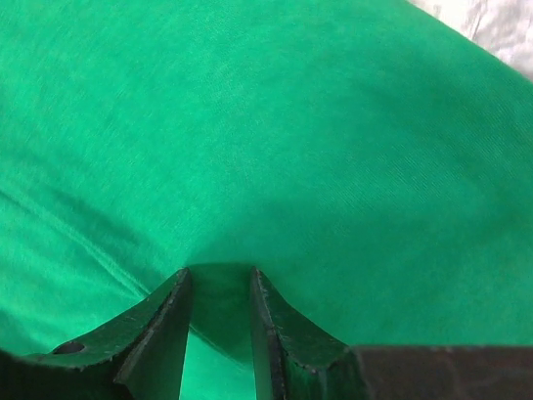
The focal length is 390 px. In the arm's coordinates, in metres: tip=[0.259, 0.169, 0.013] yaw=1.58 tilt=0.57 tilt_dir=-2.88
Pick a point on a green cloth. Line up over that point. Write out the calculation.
Green cloth: at (106, 146)
Going straight down, the gripper lands at: (219, 279)
Offset right in the picture ≈ -0.043 m
Offset up in the picture ≈ 0.050 m
Picture right, in the arm's axes = (cos(yaw), sin(yaw)) = (cos(1.58), sin(1.58)) = (-0.009, 1.000)
Picture up, in the arm's axes = (-sin(yaw), cos(yaw)) = (-1.000, -0.009)
Move = offset right × picture right + offset up × picture up = -0.043 × (-0.009, 1.000) + 0.050 × (-1.000, -0.009) = (-0.050, -0.043) m
Goal = tip + move = (0.259, 0.169) + (-0.050, -0.043) = (0.209, 0.126) m
Length of the move = √((-0.050)² + (-0.043)²) = 0.066 m
Lined up before the move (within 0.02 m)? 0.066 ≥ 0.02, so no
